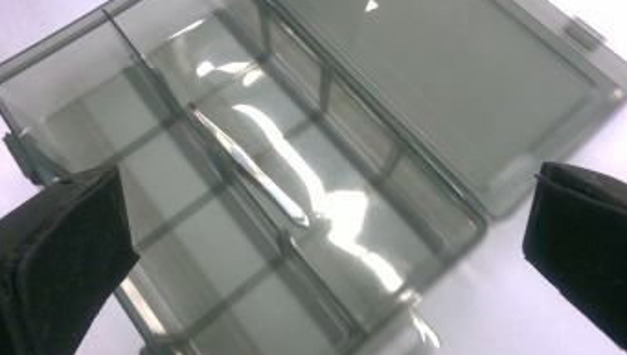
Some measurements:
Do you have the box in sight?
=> yes
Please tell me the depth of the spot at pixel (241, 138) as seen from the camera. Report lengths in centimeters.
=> 21.5 centimetres
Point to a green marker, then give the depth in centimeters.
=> not found
